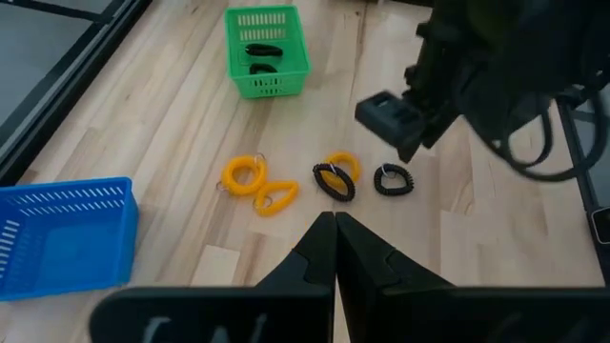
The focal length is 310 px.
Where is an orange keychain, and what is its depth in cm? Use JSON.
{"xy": [276, 186], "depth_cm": 39.0}
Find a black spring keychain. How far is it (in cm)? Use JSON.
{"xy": [388, 168], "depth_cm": 41.5}
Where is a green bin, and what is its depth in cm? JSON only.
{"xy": [261, 24], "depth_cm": 50.3}
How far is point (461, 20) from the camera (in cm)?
22.7
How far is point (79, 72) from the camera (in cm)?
45.2
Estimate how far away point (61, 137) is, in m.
0.414
